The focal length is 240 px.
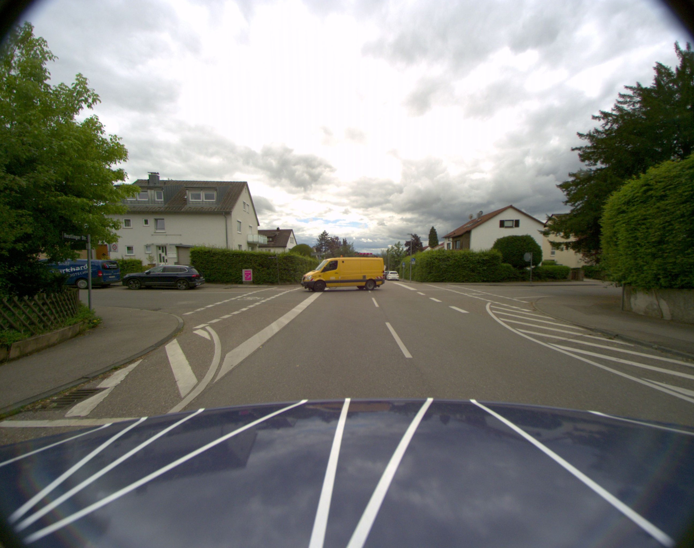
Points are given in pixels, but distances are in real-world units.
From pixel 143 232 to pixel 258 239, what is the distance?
11.4m

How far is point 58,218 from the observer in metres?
6.90

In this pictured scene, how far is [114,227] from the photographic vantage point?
851cm

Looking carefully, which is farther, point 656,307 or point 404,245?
point 404,245

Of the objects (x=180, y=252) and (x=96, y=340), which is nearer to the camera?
(x=96, y=340)

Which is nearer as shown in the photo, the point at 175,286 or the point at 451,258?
the point at 175,286

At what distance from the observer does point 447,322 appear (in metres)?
8.32

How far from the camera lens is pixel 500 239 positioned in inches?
1102

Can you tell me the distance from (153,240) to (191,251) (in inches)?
376

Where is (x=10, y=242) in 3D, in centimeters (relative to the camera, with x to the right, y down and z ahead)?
(-737, -76, 531)

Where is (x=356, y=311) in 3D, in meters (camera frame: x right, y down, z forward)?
(0.32, 1.40, 9.93)

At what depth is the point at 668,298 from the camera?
7.22 meters

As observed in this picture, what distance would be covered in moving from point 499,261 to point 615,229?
59.7ft

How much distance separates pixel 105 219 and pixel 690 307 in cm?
1778

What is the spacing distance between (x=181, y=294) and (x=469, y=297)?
60.0ft

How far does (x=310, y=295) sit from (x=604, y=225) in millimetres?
14270

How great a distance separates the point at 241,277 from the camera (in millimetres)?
20898

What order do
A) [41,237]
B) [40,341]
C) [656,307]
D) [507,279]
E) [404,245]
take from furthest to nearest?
[404,245], [507,279], [656,307], [41,237], [40,341]

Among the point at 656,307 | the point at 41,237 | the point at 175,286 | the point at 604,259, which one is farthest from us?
the point at 175,286

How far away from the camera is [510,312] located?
10340 millimetres

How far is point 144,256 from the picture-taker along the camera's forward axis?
2544 cm

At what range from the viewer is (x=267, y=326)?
7780 mm

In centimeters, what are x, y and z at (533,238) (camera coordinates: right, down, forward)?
(2485, -509, 3278)
